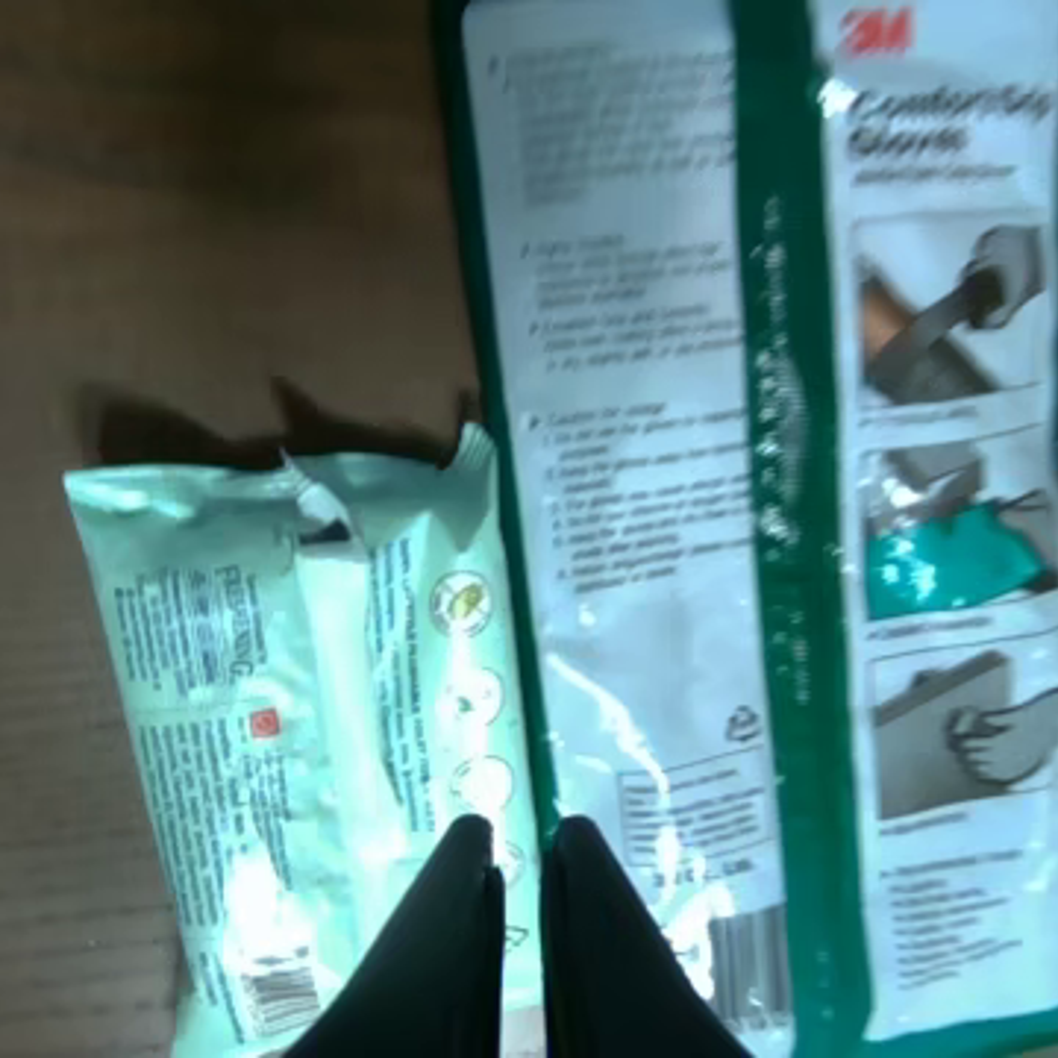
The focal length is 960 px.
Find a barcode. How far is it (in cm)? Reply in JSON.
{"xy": [750, 1000], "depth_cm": 22.0}
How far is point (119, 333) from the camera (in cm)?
18.3
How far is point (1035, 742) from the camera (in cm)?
22.3
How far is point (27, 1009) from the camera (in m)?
0.201
